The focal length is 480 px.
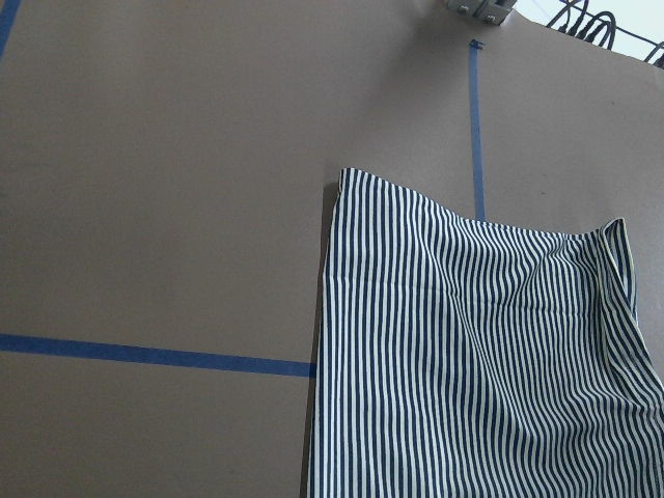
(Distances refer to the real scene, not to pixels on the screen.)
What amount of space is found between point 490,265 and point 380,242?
0.104 meters

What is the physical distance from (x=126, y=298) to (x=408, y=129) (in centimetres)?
27.8

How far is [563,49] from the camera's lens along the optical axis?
21.49 inches

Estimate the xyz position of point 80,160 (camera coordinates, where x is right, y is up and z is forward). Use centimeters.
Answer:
(-17.7, 6.4, 33.8)

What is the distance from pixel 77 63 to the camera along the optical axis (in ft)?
1.174

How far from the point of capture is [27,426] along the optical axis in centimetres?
28.1

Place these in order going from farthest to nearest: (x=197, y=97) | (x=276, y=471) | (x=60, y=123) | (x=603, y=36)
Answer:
(x=603, y=36) → (x=197, y=97) → (x=60, y=123) → (x=276, y=471)

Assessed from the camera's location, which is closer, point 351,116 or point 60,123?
point 60,123

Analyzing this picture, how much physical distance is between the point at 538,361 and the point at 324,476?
8.12 inches

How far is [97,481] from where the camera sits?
11.19 inches

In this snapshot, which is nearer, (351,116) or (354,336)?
(354,336)

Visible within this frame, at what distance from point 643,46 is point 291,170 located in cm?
58.7

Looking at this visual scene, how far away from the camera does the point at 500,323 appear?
1.344ft

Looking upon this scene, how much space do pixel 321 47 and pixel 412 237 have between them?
19.3 centimetres

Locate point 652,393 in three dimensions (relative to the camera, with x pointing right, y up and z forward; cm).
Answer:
(27.5, -12.2, 41.3)

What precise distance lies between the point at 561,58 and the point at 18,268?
0.562m

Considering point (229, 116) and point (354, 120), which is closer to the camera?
point (229, 116)

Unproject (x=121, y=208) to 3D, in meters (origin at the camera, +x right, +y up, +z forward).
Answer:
(-0.147, 0.031, 0.337)

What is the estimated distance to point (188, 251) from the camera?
34.2 centimetres

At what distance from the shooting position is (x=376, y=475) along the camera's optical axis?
33.3 centimetres

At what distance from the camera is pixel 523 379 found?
397 millimetres

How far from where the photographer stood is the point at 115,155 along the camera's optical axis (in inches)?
13.65

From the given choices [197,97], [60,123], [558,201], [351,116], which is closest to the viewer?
[60,123]
